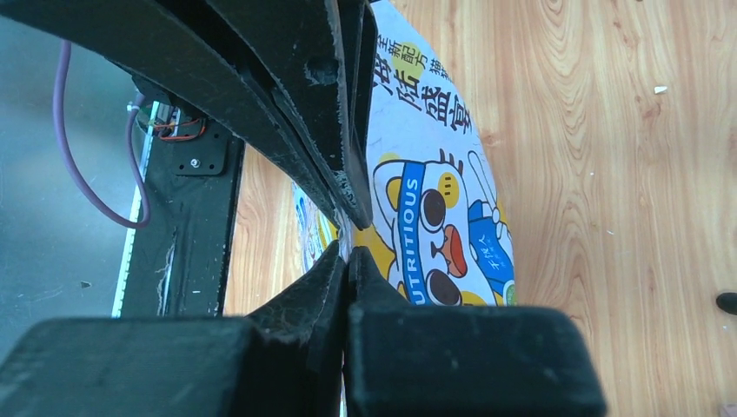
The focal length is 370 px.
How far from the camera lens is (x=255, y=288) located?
0.416m

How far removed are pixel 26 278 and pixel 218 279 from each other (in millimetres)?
249

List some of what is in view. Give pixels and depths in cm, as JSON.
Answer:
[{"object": "bag", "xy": [435, 192], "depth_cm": 21.9}]

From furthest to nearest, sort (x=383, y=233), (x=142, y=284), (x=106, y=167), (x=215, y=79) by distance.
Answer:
1. (x=106, y=167)
2. (x=142, y=284)
3. (x=383, y=233)
4. (x=215, y=79)

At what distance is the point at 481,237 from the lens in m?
0.253

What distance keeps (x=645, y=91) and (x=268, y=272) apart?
46.4cm

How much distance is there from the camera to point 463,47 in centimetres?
45.0

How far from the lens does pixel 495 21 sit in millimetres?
452

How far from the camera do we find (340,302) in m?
0.096

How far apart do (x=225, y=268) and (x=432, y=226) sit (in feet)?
0.978

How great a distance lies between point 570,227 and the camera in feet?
1.264

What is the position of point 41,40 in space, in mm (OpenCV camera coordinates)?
(-474, -244, 542)

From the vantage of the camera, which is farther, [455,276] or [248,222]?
[248,222]

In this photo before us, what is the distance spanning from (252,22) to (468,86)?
1.349 ft

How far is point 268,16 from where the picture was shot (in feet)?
0.216

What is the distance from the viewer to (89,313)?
1.416 feet

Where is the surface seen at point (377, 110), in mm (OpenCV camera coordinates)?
(6, -48, 188)

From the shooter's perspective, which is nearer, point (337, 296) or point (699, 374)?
point (337, 296)
